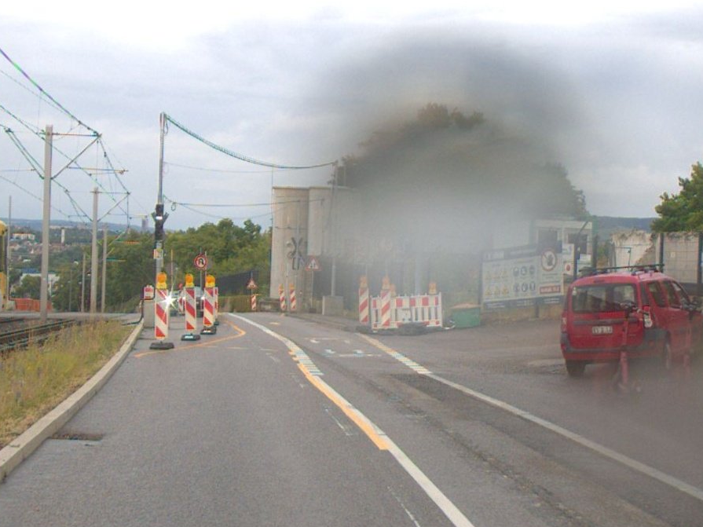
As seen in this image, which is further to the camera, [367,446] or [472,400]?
[472,400]

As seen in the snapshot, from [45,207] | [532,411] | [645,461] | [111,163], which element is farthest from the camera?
[111,163]

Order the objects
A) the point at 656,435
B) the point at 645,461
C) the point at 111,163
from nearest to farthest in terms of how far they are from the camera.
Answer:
the point at 645,461 → the point at 656,435 → the point at 111,163

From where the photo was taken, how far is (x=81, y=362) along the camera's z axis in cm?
2107

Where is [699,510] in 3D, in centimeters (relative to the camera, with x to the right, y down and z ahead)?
(245, 167, 901)

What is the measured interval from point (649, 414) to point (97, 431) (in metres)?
6.71

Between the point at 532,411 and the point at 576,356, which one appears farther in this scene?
the point at 576,356

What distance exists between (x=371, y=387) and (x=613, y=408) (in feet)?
14.3

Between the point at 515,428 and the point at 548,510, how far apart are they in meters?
5.16

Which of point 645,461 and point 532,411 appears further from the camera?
point 532,411

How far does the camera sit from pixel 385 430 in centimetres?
1384

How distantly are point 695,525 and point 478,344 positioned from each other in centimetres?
2348

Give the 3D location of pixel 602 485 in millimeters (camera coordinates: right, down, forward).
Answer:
(2011, 1704, 10233)

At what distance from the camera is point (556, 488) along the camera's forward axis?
33.0 feet

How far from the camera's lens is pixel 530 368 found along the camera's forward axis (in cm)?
2401

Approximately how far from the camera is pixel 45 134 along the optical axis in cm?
4993

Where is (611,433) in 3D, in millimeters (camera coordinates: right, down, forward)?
(2719, 1701, 13322)

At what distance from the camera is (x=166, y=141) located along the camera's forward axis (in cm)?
4184

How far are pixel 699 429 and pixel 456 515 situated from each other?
630 centimetres

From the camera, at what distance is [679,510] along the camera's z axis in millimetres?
9075

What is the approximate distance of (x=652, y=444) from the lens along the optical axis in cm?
1260

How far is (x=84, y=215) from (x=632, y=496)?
71.0m

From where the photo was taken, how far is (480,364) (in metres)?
25.6
